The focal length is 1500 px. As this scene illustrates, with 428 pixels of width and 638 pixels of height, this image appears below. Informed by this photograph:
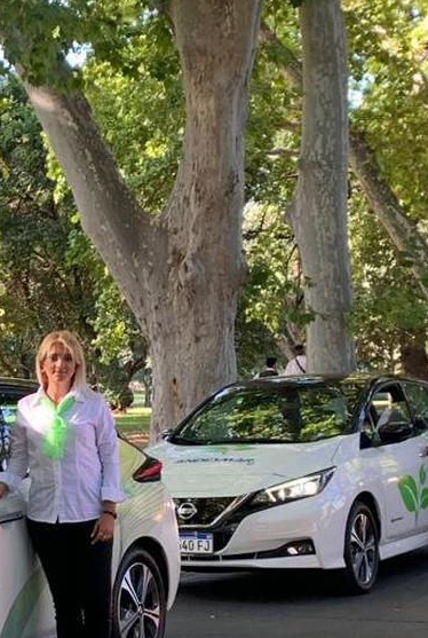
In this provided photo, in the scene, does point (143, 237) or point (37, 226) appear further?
point (37, 226)

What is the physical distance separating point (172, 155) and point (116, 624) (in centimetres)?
1851

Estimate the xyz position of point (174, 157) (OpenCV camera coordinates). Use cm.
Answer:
(-66, -273, 2565)

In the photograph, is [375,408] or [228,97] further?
[228,97]

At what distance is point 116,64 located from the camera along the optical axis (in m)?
15.5

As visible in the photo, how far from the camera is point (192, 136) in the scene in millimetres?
13789

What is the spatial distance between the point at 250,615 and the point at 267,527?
2.03ft

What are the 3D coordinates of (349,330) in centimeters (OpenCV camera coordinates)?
(153, 13, 1685)

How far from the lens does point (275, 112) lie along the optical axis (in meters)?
25.0

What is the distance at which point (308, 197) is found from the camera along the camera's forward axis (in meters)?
16.9

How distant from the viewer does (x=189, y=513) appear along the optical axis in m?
10.4

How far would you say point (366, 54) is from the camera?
82.0ft

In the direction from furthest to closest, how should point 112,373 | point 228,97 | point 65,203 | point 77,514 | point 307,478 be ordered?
1. point 112,373
2. point 65,203
3. point 228,97
4. point 307,478
5. point 77,514

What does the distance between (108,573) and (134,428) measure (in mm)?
29275

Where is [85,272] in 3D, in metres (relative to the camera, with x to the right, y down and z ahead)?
(-2.95, -1.07, 34.74)

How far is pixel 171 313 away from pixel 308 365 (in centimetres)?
361

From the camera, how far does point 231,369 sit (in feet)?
46.1

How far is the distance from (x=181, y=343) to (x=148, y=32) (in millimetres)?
4418

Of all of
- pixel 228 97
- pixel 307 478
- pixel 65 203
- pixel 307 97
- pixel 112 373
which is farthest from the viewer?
pixel 112 373

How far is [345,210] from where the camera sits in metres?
17.3

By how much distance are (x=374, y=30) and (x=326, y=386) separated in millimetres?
15372

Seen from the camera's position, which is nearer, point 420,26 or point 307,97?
point 307,97

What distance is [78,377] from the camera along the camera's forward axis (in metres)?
7.01
